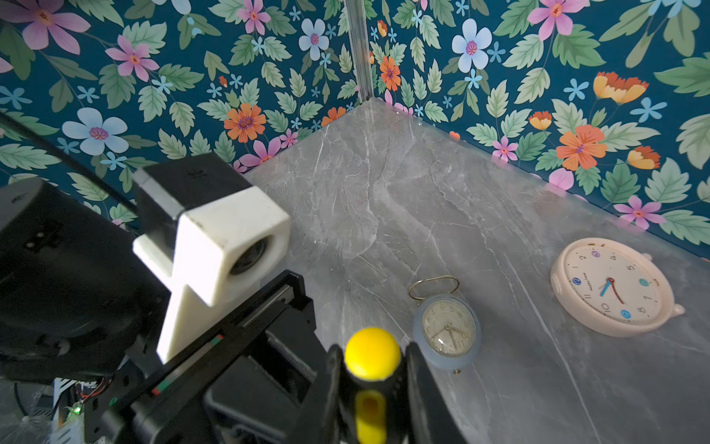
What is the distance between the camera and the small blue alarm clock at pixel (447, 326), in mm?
316 mm
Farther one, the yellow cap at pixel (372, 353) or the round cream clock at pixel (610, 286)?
the round cream clock
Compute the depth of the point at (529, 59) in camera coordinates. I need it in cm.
42 cm
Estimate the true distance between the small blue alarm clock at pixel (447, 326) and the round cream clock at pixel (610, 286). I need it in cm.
23 cm
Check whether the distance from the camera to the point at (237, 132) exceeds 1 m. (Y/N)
N
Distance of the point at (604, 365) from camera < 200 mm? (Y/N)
N
